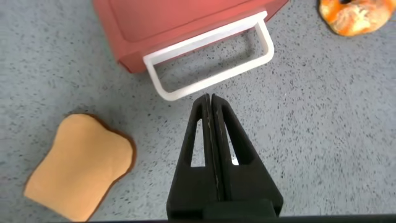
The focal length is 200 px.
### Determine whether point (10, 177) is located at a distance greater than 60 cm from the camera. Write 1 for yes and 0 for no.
0

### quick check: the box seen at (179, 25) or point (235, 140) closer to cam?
point (235, 140)

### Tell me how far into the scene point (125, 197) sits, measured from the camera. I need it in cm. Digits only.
25.5

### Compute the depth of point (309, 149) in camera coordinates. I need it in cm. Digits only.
28.5

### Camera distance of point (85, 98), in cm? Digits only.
25.5

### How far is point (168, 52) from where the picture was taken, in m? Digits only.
0.215

